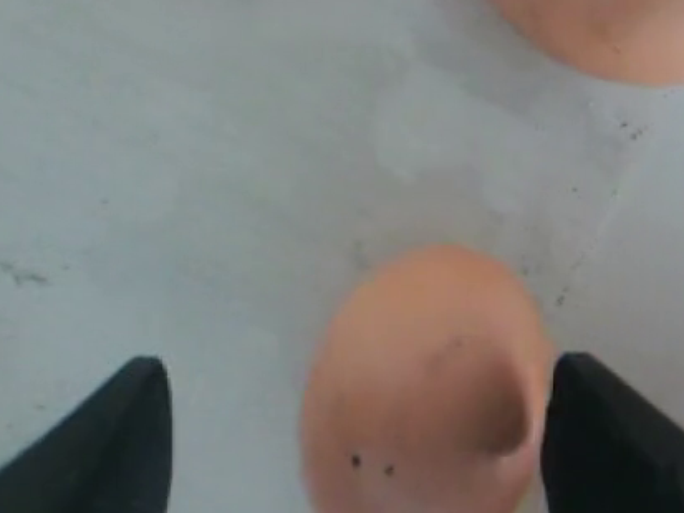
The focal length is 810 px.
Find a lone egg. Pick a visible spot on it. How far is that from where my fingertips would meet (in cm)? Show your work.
Where the fingertips would meet: pixel (367, 411), depth ≈ 12.0 cm
Lone egg: pixel (416, 404), depth ≈ 11.5 cm
Ahead = object depth − fingertip depth = 11.5 − 12.0 = -0.5 cm
Right of the fingertips ≈ 0.7 cm
Down from the fingertips ≈ -0.2 cm
Total distance = √(ahead² + right² + down²) = √((-0.5)² + 0.7² + (-0.2)²) = 0.9 cm
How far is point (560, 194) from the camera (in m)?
0.160
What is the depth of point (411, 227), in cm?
16.0
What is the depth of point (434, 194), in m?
0.159
